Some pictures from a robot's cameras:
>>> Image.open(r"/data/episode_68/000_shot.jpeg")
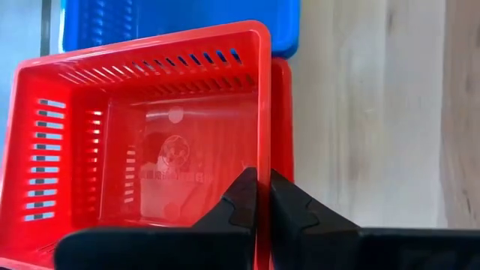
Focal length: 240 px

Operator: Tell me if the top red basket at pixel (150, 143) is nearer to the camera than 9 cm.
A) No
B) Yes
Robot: A
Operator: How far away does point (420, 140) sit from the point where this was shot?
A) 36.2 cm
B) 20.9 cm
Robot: B
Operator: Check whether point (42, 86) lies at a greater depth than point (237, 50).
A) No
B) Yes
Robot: B
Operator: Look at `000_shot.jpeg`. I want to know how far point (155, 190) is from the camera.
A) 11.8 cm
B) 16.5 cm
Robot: B
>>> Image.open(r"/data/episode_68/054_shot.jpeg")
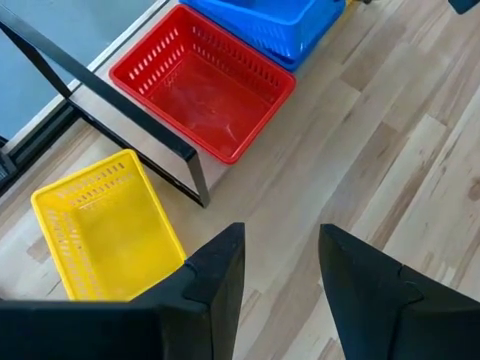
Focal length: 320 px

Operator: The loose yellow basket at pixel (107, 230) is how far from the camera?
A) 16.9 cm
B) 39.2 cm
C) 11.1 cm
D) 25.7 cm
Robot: B
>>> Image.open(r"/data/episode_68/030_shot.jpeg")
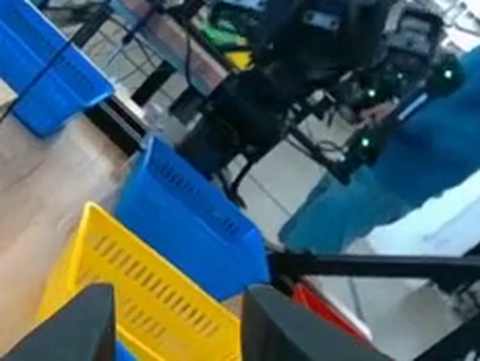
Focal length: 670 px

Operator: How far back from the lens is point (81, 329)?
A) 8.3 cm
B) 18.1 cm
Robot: A
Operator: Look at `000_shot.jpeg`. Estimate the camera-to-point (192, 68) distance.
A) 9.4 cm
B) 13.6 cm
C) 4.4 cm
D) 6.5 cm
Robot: B
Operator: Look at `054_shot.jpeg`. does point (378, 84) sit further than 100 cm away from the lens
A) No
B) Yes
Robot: A
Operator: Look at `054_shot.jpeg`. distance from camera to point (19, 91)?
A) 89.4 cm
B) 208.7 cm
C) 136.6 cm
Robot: C
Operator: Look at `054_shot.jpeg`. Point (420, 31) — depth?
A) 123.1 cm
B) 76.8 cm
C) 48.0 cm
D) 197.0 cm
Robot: C
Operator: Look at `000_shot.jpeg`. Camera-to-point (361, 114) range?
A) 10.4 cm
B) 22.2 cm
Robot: B
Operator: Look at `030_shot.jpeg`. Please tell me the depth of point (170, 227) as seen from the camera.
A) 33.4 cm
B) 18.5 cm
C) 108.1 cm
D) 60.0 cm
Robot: D
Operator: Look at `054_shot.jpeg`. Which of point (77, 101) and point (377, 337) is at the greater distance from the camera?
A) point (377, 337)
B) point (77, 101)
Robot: B
